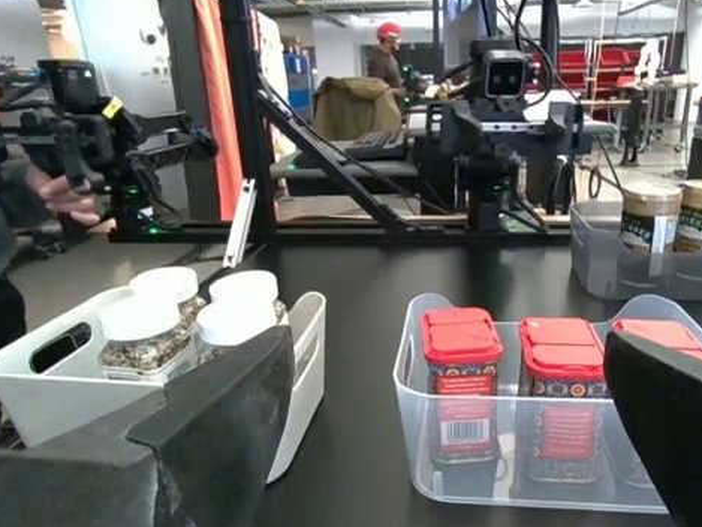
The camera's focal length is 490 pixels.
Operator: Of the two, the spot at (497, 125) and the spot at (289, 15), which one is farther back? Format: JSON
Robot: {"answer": "spot at (289, 15)"}
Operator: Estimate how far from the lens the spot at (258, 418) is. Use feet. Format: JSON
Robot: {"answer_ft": 0.3}
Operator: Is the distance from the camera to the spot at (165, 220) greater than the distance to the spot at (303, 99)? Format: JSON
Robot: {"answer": false}
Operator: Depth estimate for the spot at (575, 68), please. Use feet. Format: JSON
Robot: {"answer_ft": 12.9}
